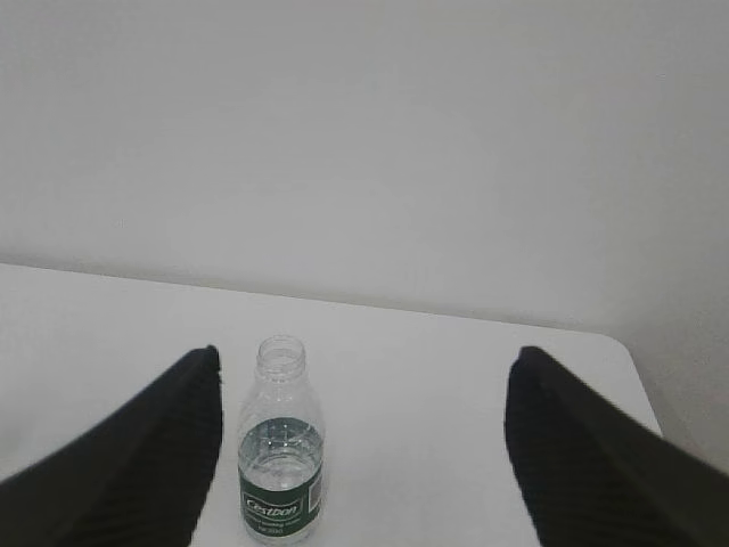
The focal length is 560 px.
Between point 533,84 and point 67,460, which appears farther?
point 533,84

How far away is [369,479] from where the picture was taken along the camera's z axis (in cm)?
46.4

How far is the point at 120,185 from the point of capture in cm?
61.1

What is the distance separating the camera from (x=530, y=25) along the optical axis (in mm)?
471

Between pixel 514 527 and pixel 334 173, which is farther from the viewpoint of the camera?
pixel 334 173

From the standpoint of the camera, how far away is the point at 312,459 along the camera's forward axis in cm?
36.6

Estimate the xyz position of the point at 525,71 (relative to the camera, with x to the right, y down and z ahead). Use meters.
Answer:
(0.139, -0.159, 0.493)

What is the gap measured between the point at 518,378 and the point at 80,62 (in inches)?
21.92

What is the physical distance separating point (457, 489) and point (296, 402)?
0.618 ft

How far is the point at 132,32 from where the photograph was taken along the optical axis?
51.1cm

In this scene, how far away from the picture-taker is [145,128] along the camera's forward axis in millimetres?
567

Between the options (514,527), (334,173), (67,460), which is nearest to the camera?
(67,460)

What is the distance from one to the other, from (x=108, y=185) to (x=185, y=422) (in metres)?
0.582

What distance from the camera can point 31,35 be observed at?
0.523 meters

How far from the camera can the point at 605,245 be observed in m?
0.590

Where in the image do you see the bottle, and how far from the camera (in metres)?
(280, 455), 0.357 metres

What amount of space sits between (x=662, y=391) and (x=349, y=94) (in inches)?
21.02

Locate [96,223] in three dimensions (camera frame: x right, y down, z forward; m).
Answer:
(-0.311, -0.033, 0.646)
